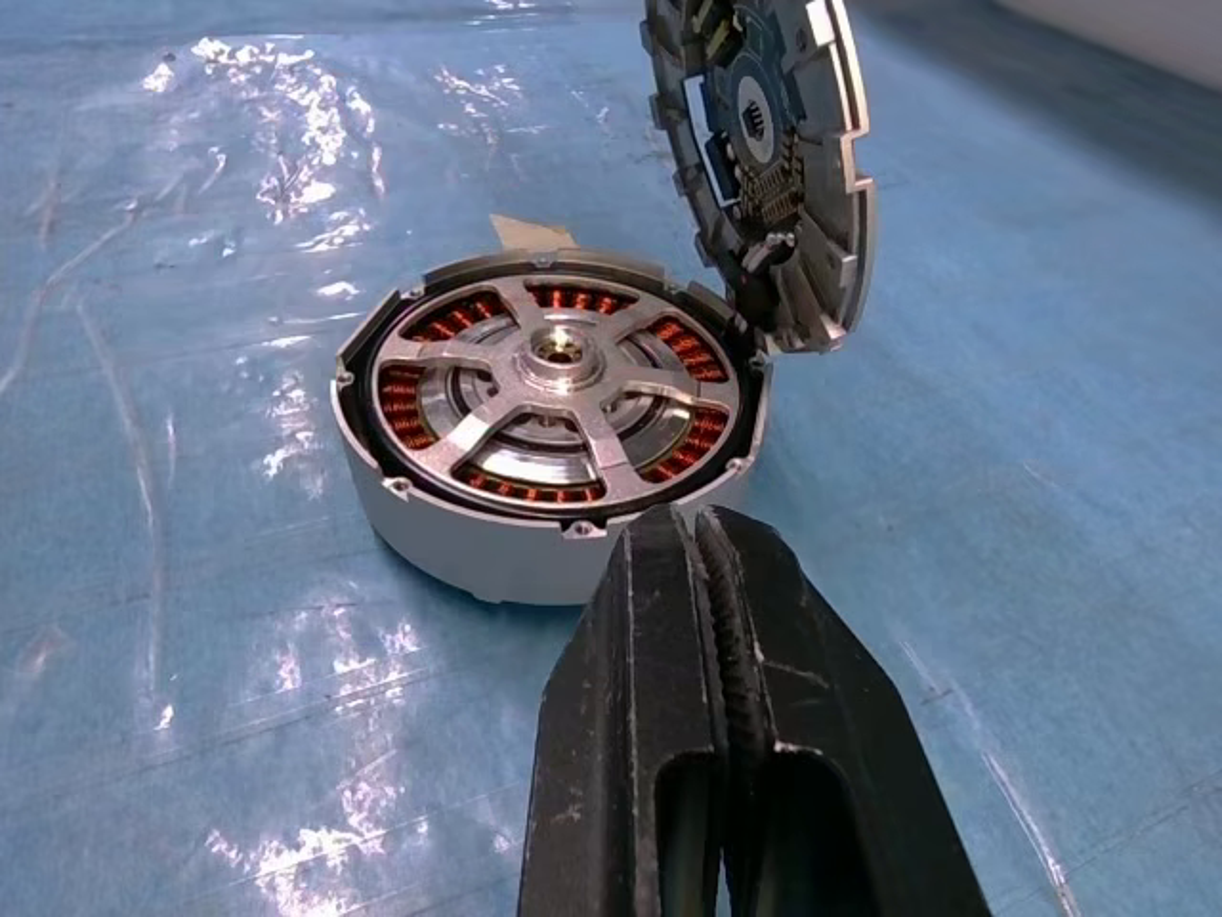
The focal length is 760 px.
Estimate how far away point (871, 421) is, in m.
0.210
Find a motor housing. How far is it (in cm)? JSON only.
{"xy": [430, 526], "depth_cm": 14.3}
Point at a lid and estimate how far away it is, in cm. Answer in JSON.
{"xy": [766, 161], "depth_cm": 14.5}
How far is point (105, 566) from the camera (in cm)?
16.1
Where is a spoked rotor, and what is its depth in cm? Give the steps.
Pixel: (554, 390)
Edges: (377, 393), (737, 393)
Span in pixels = 737 − 377 = 360 px
Real span ≈ 7.7 cm
Distance from the camera = focal length × real span / span in pixels = 760 × 7.7 / 360 = 16.3 cm
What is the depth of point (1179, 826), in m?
0.139
